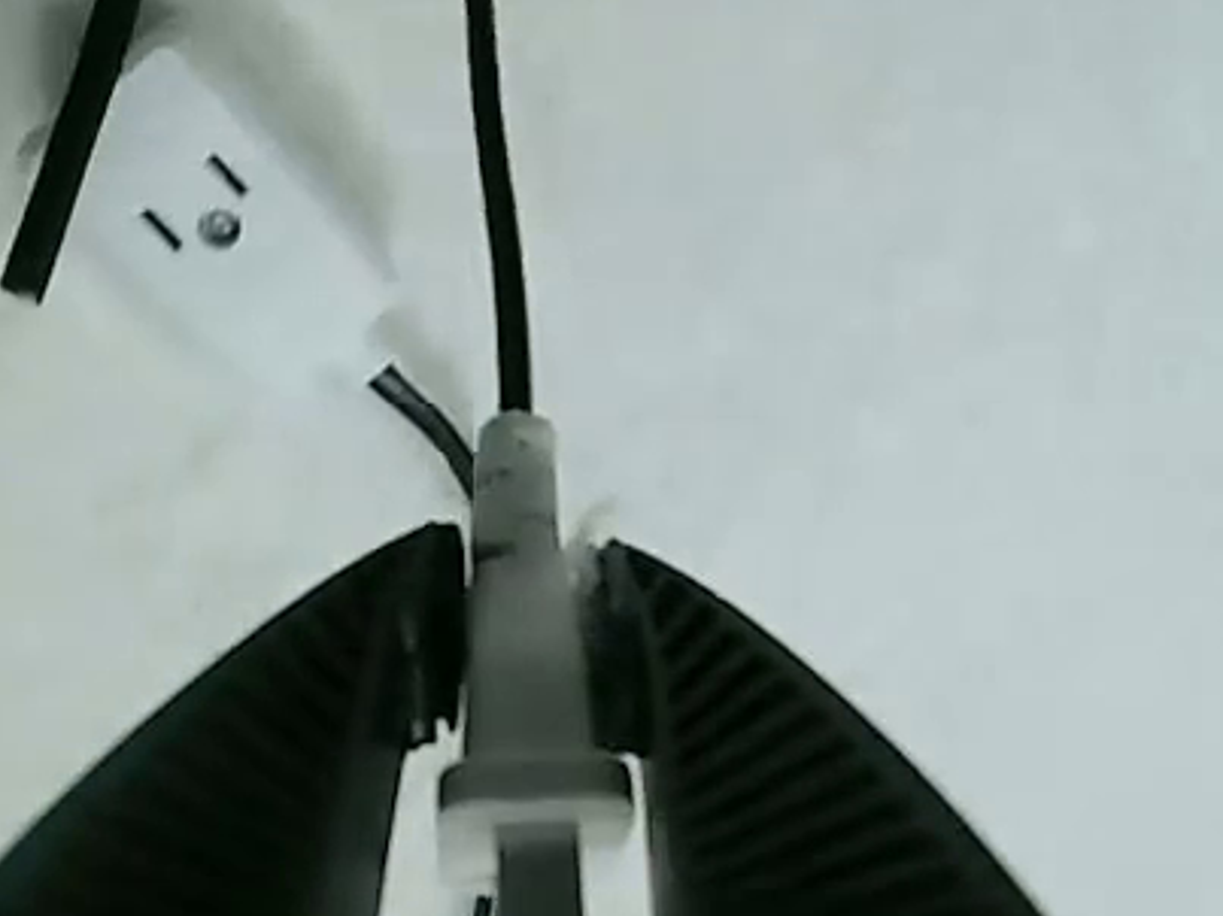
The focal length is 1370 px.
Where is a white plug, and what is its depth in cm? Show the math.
Location: (201, 219)
Endpoints: (103, 127), (378, 366)
Apparent span = √((378 − 103)² + (366 − 127)²) = 364 px
Real span ≈ 5.5 cm
Distance = focal length × real span / apparent span = 1370 × 5.5 / 364 = 20.7 cm
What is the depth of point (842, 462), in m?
0.234
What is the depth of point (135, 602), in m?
0.225
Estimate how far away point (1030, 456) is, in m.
0.239
